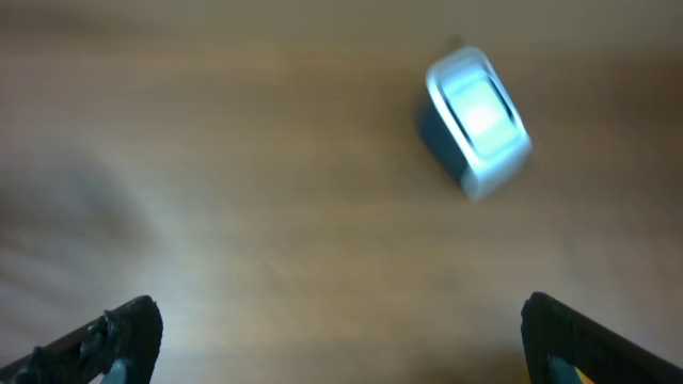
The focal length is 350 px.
The image puts the spot at pixel (577, 18) at a depth of 477 mm.
Of the spot at pixel (645, 214) and the spot at pixel (509, 82), the shallower in depth is the spot at pixel (645, 214).
Seen from the camera, the spot at pixel (392, 140) lies at a depth of 432 mm.
Of the spot at pixel (527, 239) and the spot at pixel (623, 134), the more remote from the camera is the spot at pixel (623, 134).
The z-distance from the camera to the spot at pixel (104, 250) is 356 mm.
